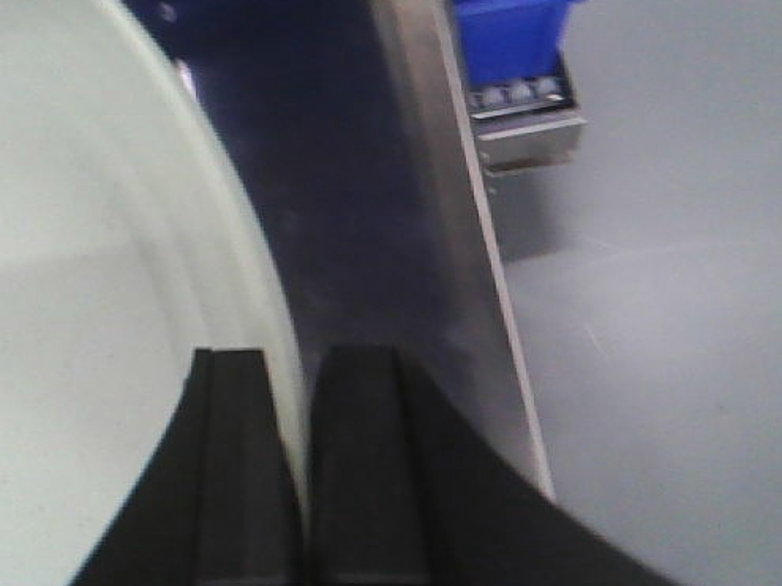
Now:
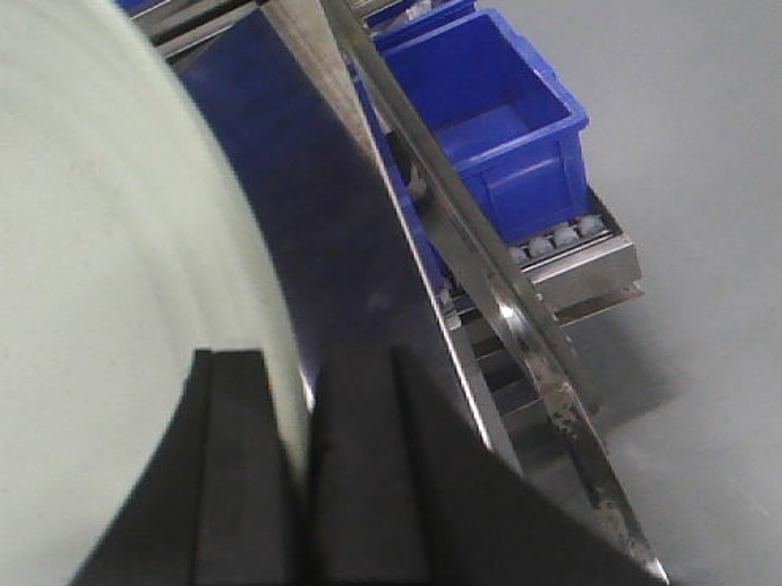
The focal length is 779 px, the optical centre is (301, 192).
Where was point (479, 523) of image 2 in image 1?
on the gripper
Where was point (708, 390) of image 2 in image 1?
[592, 248]
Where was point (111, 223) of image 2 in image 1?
moved
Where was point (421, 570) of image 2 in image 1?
on the gripper
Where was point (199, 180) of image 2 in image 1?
moved
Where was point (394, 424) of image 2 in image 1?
on the gripper
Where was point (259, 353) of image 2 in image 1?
on the gripper
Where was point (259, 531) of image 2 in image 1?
on the gripper
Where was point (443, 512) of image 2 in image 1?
on the gripper
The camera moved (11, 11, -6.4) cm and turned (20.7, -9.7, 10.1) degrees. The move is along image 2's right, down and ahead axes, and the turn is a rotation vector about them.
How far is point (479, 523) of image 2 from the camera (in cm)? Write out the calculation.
Match in image 1: it moves with the camera, so can't triangulate
Depth ≈ 7.3 cm
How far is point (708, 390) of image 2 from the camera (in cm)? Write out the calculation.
Match in image 1: (592, 248)
Lens distortion: small
Without the rotation = (592, 248) rotated by (-20.7, 9.7, -10.1) degrees = (824, 493)
Parallax in x = 824 - 708 = 116 px
Pixels from centre = 824 - 301 = 523 px
Depth = (focal length * move right - pixels from centre * move ahead) / parallax = (779 * 11 - 523 * (-6.4)) / 116 = (8569 - (-3347.2)) / 116 = 11916.2 / 116 = 102.7 cm
